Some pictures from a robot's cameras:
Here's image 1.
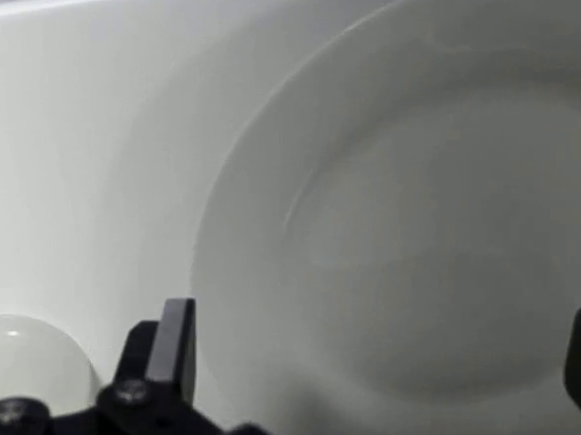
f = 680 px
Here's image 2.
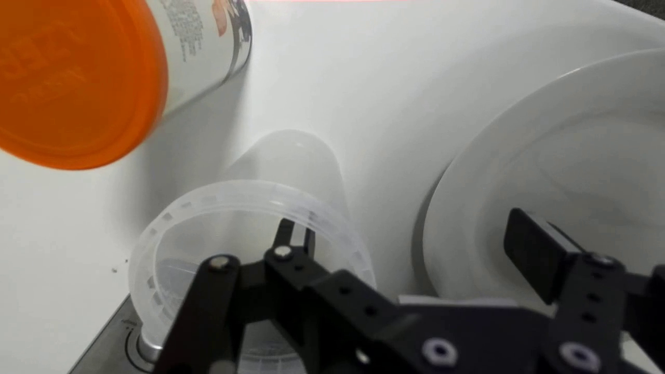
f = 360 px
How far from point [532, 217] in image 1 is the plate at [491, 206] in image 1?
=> 0.7 inches
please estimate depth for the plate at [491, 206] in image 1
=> 11.4 inches
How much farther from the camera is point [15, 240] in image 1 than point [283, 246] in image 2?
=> 6.3 inches
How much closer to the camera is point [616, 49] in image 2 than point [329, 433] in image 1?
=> 4.3 inches
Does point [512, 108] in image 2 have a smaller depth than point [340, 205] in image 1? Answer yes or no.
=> yes
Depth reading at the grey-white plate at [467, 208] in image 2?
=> 10.2 inches
